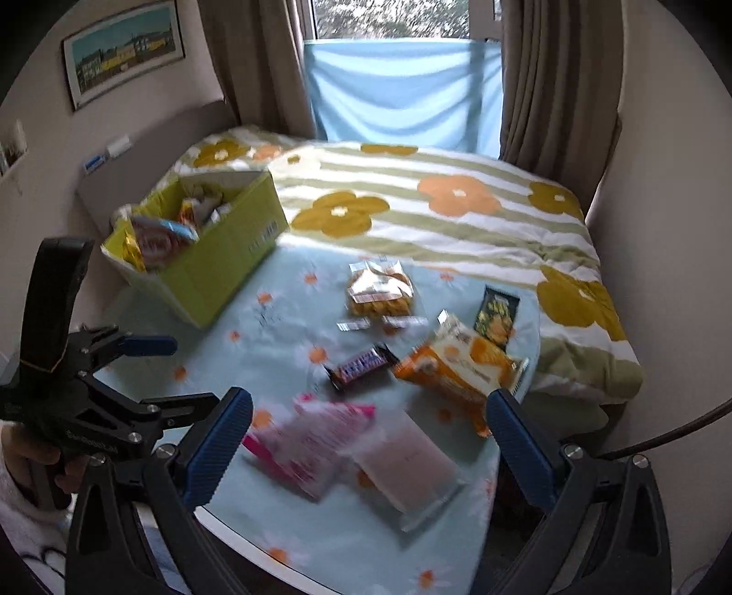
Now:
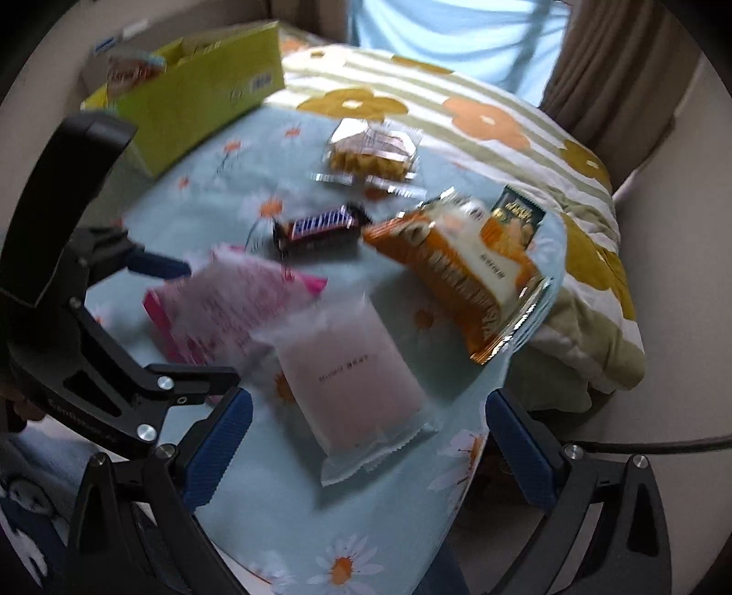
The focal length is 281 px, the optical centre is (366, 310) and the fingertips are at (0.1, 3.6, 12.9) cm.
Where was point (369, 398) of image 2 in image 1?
[422, 475]
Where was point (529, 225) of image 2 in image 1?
[508, 318]
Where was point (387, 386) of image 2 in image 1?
[431, 466]
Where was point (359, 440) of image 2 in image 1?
[421, 500]
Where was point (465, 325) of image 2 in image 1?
[471, 414]
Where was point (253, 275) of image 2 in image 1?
[330, 416]
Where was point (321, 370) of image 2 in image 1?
[389, 465]
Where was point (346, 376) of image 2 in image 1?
[406, 466]
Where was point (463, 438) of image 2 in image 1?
[482, 483]
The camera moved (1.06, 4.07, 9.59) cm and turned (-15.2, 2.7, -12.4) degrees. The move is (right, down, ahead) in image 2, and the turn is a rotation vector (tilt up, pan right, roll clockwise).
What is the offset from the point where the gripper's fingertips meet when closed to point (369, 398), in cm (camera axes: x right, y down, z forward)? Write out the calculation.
In image 1: (422, 475)
Lens distortion: too large to triangulate
Depth: about 13.8 cm
Right of the camera = (x - centre x) * depth / focal length = (369 - 366) * 13.8 / 281 = 0.1 cm
Down from the camera = (y - centre y) * depth / focal length = (398 - 310) * 13.8 / 281 = 4.3 cm
From the fingertips = (right, down, depth) - fingertips = (0.1, 4.3, 13.8) - (0.1, 3.6, 12.9) = (0.0, 0.7, 0.9) cm
Between the fingers? maybe
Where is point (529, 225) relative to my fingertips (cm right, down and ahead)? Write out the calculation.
In image 1: (508, 318)
Lens distortion: too large to triangulate
Depth: about 22.6 cm
Right of the camera: about 15.5 cm
Down from the camera: about -8.1 cm
From the fingertips = (right, down, depth) - fingertips = (15.5, -8.1, 22.6) - (0.1, 3.6, 12.9) = (15.4, -11.7, 9.7) cm
Between the fingers? no
